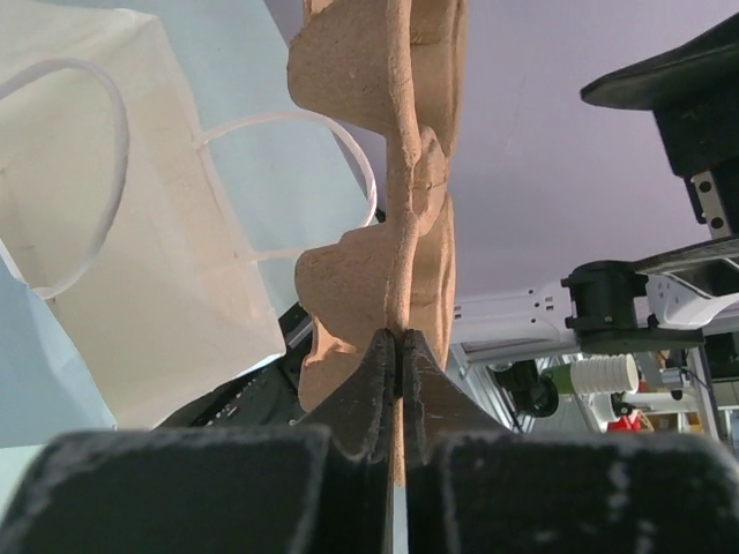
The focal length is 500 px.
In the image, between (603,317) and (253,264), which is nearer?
(253,264)

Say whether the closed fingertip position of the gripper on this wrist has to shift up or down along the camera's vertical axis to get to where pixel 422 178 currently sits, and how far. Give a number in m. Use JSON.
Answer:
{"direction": "up", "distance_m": 0.048}

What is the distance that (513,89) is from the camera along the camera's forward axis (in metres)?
0.73

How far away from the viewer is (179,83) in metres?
0.30

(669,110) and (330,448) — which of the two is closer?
(330,448)

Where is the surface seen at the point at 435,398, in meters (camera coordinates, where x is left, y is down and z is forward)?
(-0.012, 0.022, 0.090)

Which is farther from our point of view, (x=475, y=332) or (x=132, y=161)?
(x=475, y=332)

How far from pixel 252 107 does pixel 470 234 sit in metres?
0.42

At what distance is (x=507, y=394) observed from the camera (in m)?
1.10

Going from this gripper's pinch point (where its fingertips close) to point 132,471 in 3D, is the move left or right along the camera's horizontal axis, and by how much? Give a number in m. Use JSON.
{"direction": "left", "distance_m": 0.025}

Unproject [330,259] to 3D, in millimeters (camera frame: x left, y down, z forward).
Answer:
(12, -6, 163)

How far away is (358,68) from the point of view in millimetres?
139

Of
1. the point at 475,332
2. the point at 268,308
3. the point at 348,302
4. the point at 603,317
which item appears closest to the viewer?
the point at 348,302

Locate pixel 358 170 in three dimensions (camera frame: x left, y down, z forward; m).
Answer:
(0.018, -0.187, 0.875)

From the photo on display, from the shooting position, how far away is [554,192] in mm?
775

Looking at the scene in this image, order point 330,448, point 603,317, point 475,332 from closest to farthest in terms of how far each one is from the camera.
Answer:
point 330,448 < point 603,317 < point 475,332

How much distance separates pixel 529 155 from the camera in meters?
0.77

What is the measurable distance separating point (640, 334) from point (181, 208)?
0.44 meters

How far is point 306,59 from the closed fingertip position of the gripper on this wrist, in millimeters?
89

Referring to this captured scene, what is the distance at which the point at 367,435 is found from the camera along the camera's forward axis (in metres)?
0.07

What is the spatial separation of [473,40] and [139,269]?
0.59 meters

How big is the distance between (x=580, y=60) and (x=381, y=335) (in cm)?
68.6

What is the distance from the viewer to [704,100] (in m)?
0.23

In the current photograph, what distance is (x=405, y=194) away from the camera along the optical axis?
146 millimetres

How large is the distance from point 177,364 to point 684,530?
1.160ft

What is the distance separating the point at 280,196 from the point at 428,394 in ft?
2.12

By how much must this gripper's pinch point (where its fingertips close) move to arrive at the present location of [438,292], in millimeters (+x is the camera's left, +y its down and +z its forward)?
(-17, -12, 37)
